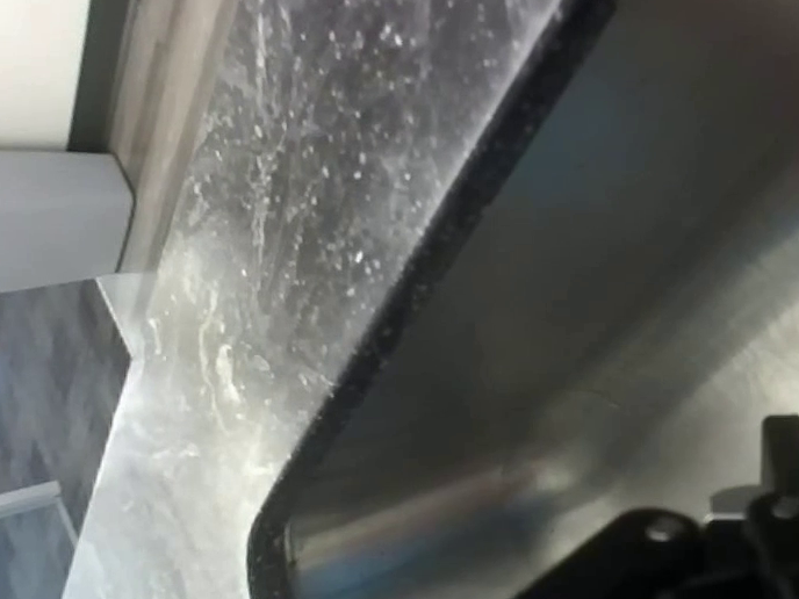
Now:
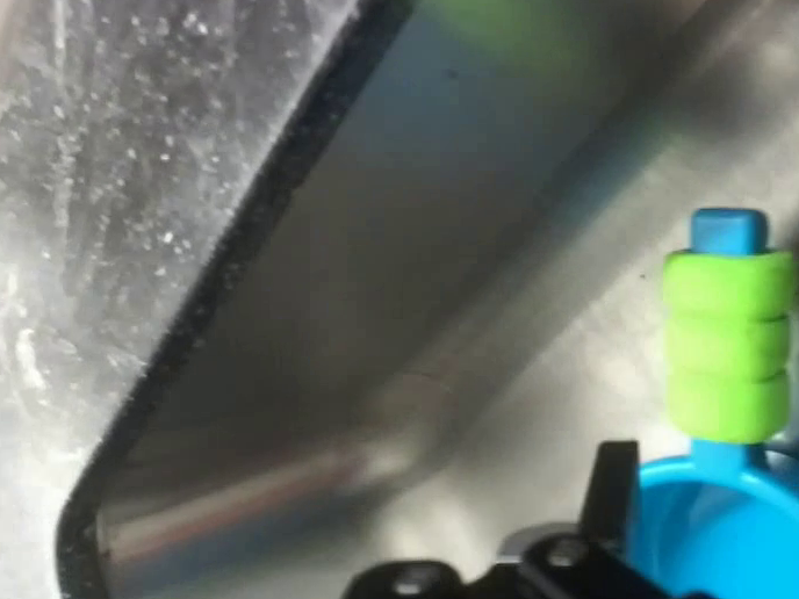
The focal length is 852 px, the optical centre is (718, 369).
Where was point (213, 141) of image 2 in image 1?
[405, 157]
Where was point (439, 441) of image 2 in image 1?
[605, 461]
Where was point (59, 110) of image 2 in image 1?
[259, 130]
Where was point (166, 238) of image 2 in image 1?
[357, 258]
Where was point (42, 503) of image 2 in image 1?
[237, 513]
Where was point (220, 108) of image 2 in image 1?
[413, 123]
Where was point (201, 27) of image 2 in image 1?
[396, 39]
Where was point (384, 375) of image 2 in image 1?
[554, 393]
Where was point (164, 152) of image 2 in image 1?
[357, 170]
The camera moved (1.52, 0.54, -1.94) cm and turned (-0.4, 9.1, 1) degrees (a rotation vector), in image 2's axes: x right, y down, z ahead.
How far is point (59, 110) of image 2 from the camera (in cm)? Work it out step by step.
In image 1: (259, 130)
Lens distortion: small
Without the rotation = (259, 130) rotated by (0.4, -9.1, -1) degrees = (60, 107)
Disparity in y = 107 - 110 = -3 px, too small to triangulate
Depth by eye ≈ 19.8 cm
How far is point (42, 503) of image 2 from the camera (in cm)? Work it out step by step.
In image 1: (237, 513)
Lens distortion: small
Without the rotation = (237, 513) rotated by (0.4, -9.1, -1) degrees = (43, 533)
Disparity in y = 533 - 503 = 30 px
Pixels from centre = 533 - 369 = 164 px
Depth = (focal length · move down - pixels from centre · move ahead) / disparity = (852 · 0.54 - 164 · (-1.94)) / 30 = (460.08 - (-318.16)) / 30 = 778.24 / 30 = 25.9 cm
